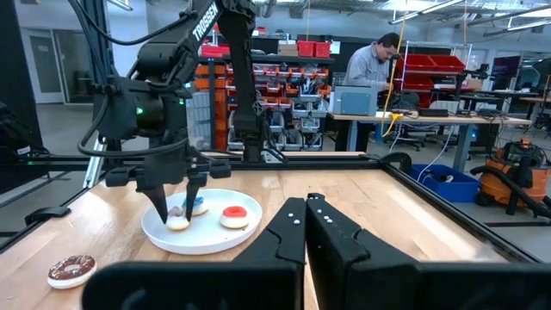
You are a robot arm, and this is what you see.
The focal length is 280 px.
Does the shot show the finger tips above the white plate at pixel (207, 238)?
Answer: yes
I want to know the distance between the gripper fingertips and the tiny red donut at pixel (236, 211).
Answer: approx. 37.5 centimeters
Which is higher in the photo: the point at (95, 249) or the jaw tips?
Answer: the jaw tips
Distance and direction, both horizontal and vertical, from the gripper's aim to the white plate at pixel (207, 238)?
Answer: left by 11.6 centimeters, then down by 20.7 centimeters
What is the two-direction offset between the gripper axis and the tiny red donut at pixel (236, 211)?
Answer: left by 8.0 centimeters, then down by 19.5 centimeters
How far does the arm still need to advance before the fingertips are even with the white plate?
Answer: approx. 25.4 centimeters
